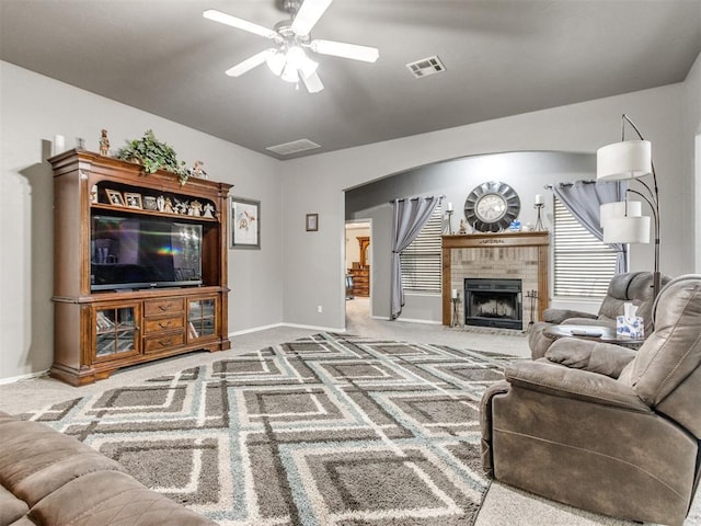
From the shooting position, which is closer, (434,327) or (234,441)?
(234,441)

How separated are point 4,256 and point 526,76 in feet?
16.7

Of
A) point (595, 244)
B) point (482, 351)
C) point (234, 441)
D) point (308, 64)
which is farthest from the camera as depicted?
point (595, 244)

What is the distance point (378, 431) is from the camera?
2.39 metres

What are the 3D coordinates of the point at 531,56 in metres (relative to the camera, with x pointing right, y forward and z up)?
(1.57, 3.24, 1.79)

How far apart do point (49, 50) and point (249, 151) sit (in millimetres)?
2859

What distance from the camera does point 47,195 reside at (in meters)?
3.61

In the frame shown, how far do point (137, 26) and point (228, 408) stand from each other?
9.71 feet

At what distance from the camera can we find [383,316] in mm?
7355

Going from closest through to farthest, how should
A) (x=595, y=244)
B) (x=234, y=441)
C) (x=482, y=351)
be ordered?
(x=234, y=441)
(x=482, y=351)
(x=595, y=244)

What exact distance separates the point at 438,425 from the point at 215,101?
12.8 feet

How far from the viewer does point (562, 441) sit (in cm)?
163

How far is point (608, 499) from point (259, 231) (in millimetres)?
5337

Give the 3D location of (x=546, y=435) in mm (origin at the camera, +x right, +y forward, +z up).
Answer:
(876, 1670, -773)

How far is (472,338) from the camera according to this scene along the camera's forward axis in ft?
17.6

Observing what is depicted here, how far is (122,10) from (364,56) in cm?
176

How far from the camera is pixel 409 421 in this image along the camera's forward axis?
253 centimetres

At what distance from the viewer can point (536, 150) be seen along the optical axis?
14.9 ft

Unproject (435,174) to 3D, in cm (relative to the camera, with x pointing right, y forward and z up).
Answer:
(153, 672, 159)

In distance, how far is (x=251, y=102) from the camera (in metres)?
4.11

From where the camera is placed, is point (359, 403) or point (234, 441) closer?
point (234, 441)

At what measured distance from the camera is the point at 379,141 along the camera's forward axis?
219 inches
